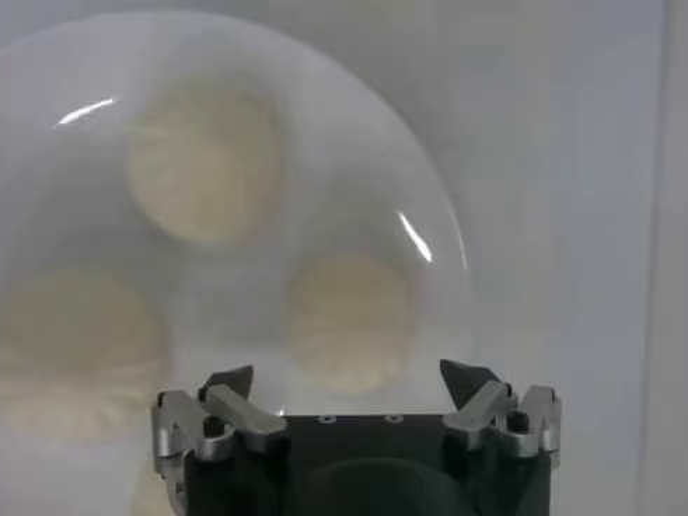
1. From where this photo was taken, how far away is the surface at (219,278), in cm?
25.5 cm
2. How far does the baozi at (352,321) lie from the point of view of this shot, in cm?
28.4 cm
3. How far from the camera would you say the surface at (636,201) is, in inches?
15.3 in
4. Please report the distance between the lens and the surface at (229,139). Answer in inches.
9.9 in
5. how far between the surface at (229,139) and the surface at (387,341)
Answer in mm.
153 mm
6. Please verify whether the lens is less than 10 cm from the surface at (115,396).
No
